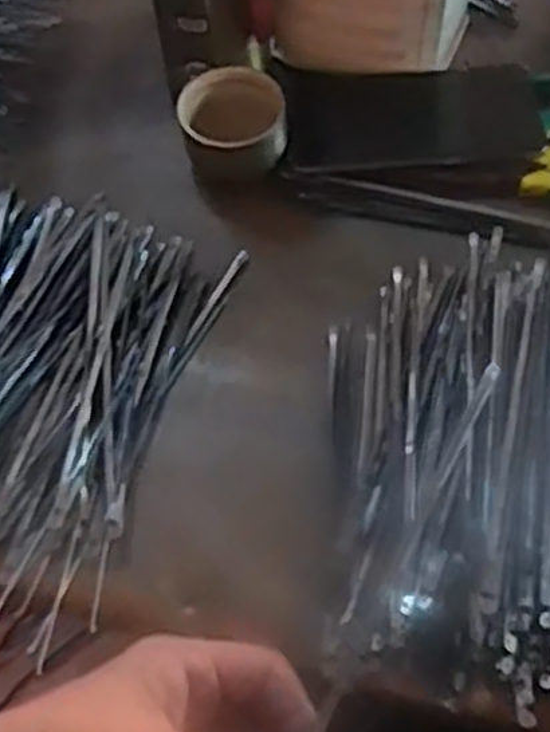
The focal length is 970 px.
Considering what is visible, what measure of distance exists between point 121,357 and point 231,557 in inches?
4.91

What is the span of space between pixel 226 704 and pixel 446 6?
1.377 ft

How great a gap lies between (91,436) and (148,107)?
0.245m

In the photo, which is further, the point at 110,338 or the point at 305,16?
the point at 305,16

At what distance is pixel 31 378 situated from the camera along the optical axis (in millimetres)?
525

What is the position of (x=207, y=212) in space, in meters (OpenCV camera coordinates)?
(-0.041, -0.094, 0.590)

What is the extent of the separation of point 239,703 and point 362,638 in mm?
121

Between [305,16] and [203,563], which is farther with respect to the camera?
[305,16]

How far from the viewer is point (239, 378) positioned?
1.775 ft

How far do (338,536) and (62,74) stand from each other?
0.379 m

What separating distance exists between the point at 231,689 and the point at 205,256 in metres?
0.287

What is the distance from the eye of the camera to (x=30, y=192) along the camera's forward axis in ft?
1.987

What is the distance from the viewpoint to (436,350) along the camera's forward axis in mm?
527

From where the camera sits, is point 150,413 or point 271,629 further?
point 150,413

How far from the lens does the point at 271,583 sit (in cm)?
48.2

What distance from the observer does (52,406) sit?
0.519m

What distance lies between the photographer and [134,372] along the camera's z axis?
0.532 m

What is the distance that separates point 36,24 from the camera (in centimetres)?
63.1

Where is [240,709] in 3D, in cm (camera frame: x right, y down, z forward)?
(-1.2, 12.0, 34.8)

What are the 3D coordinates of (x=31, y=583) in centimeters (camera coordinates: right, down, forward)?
(-11.9, 10.6, 48.7)

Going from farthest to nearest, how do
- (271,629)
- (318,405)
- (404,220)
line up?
(404,220), (318,405), (271,629)

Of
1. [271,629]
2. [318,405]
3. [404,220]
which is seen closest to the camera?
[271,629]

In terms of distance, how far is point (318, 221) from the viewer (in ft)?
1.922
